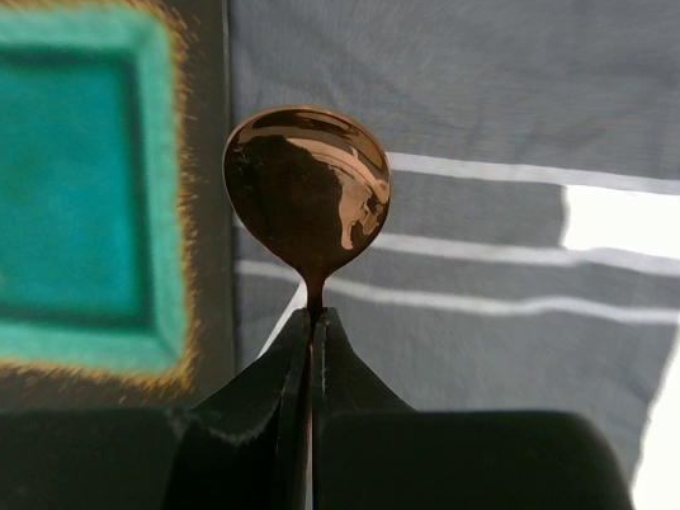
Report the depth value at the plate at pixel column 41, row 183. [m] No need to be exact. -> 0.21 metres
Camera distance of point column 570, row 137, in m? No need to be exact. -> 0.18 metres
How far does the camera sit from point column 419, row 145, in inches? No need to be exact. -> 7 inches
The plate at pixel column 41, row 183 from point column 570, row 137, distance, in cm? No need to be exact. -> 21 centimetres
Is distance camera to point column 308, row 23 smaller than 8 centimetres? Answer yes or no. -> No
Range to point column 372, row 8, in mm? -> 172 millimetres
